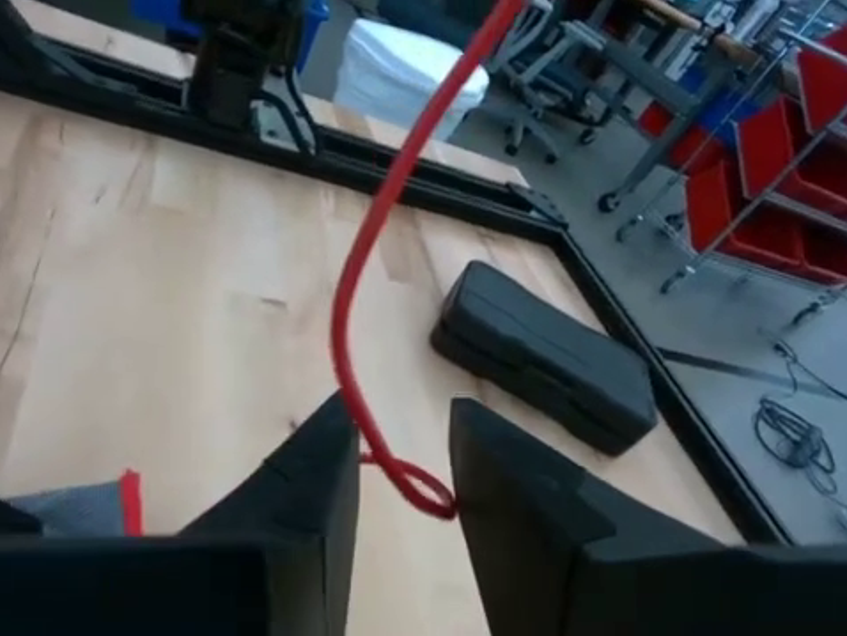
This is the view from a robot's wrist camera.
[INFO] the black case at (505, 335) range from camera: 0.377 m
